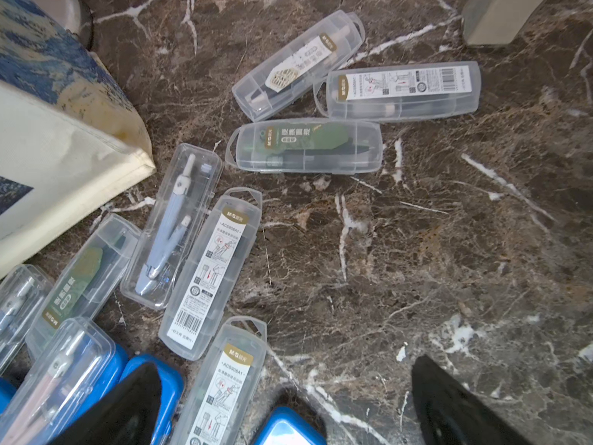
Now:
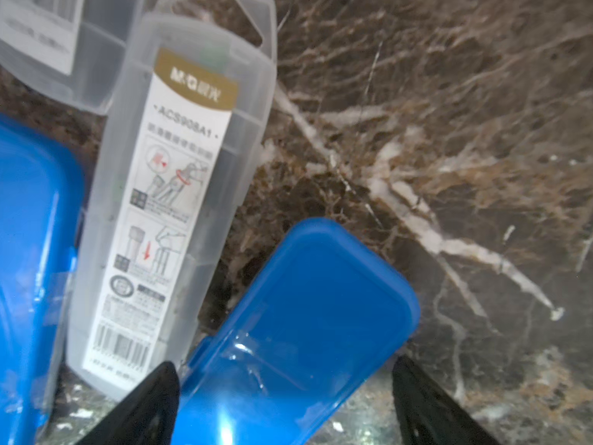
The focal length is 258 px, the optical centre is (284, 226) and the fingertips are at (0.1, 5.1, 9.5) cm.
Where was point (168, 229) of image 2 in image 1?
[220, 414]
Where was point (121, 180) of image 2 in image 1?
[204, 390]
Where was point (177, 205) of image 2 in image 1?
[226, 402]
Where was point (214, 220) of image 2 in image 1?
[240, 410]
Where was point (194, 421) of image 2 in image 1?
out of view
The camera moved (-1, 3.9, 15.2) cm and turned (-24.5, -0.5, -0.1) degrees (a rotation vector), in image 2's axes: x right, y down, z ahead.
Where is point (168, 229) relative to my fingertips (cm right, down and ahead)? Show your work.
Match in image 1: (220, 414)
Lens distortion: small
Without the rotation = (220, 414) rotated by (24.5, 0.5, 0.1) degrees = (233, 279)
Disparity in x = 233 - 168 = 65 px
Pixels from centre = 233 - 284 = -51 px
Depth = (focal length * move right - pixels from centre * move ahead) / disparity = (258 * (-1) - (-51) * 15.2) / 65 = (-258 - (-775.2)) / 65 = 517.2 / 65 = 8.0 cm
Right of the camera = (x - centre x) * depth / focal length = (168 - 284) * 8.0 / 258 = -3.6 cm
Down from the camera = (y - centre y) * depth / focal length = (229 - 226) * 8.0 / 258 = 0.1 cm
Offset = (right, down, depth) - fingertips = (-3.6, 0.1, 8.0) - (0.1, 5.1, 9.5) = (-3.7, -5.0, -1.5) cm
If I closed now, would that point be between the fingertips? no
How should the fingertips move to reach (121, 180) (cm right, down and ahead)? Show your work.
Match in image 1: (204, 390)
Lens distortion: small
Without the rotation = (204, 390) rotated by (24.5, 0.5, 0.1) degrees = (218, 262)
Disparity in x = 218 - 121 = 97 px
Pixels from centre = 218 - 284 = -66 px
Depth = (focal length * move right - pixels from centre * move ahead) / disparity = (258 * (-1) - (-66) * 15.2) / 97 = (-258 - (-1003.2)) / 97 = 745.2 / 97 = 7.7 cm
Right of the camera = (x - centre x) * depth / focal length = (121 - 284) * 7.7 / 258 = -4.9 cm
Down from the camera = (y - centre y) * depth / focal length = (180 - 226) * 7.7 / 258 = -1.4 cm
Offset = (right, down, depth) - fingertips = (-4.9, -1.4, 7.7) - (0.1, 5.1, 9.5) = (-5.0, -6.5, -1.8) cm
If I closed now, would that point be between the fingertips? no
